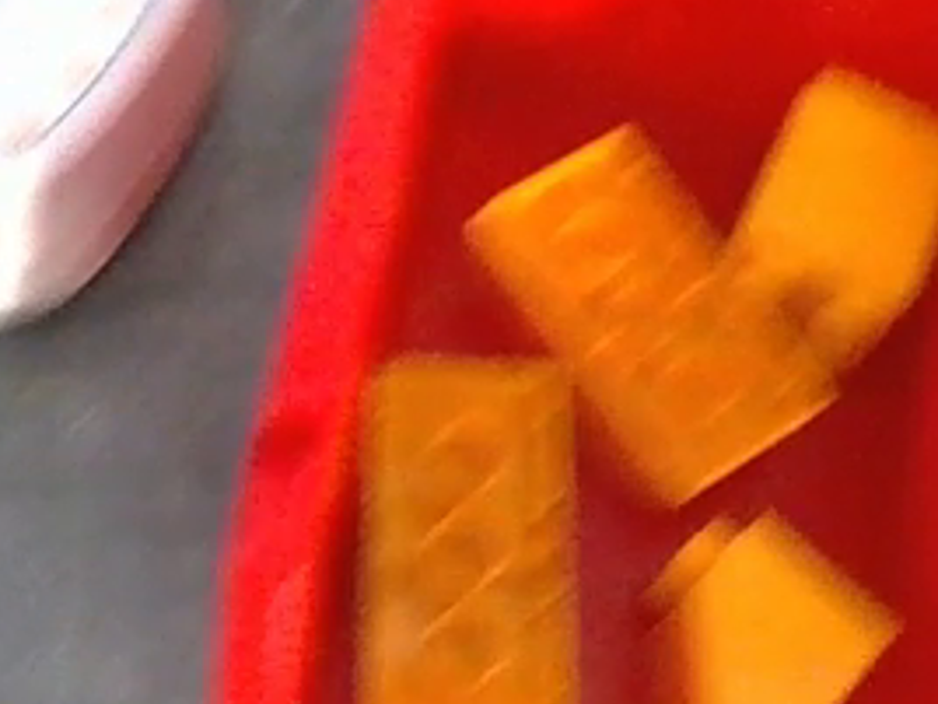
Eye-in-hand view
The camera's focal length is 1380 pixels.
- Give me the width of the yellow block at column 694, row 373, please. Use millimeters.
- 32mm or so.
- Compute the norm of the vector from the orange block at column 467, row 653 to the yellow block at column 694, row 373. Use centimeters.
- Just about 6.5cm.
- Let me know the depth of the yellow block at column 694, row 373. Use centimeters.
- It's roughly 23.9cm from the lens.
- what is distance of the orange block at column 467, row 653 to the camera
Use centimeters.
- About 21.9cm.
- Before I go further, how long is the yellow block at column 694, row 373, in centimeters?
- I'd say 6.3cm.
